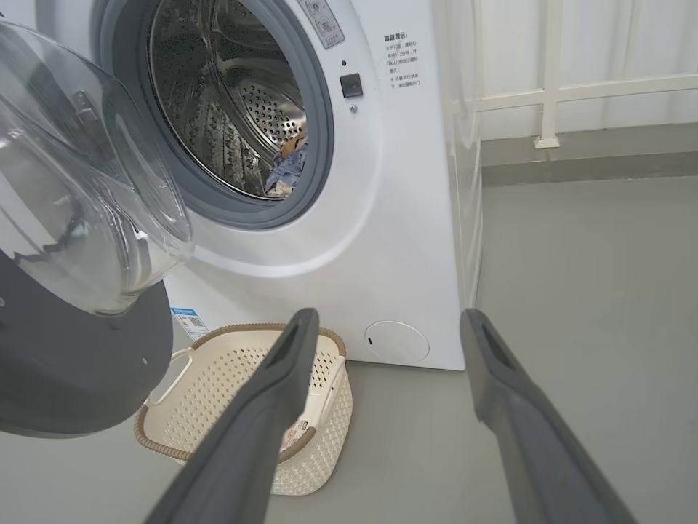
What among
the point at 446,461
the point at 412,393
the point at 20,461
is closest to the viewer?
the point at 446,461

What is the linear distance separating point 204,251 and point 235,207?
9.7cm

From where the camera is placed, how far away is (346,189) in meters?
0.430

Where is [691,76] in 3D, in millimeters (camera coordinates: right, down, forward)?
(869, -474, 808)

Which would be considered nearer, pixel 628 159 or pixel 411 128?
pixel 411 128

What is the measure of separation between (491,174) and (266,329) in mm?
805

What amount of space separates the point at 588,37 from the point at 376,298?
924 mm

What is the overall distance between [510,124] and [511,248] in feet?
1.616

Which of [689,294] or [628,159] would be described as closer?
[689,294]

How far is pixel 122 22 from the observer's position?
1.329 ft

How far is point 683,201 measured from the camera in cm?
78.4

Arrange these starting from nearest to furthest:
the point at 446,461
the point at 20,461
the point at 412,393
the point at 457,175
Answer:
the point at 457,175
the point at 446,461
the point at 412,393
the point at 20,461

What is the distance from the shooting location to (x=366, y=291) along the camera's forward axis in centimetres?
50.1

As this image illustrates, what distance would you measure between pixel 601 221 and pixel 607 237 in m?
0.075

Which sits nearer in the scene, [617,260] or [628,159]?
[617,260]

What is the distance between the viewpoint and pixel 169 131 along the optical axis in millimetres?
527

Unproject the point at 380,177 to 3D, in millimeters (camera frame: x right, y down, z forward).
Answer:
(35, -92, 391)

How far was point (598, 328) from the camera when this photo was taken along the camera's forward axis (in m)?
0.560

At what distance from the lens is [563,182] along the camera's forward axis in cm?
98.7

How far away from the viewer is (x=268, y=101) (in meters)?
0.720

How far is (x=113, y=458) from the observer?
2.014ft

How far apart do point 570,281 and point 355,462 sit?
51.5cm

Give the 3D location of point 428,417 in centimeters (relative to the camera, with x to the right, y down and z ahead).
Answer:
(11.7, 22.8, 51.7)
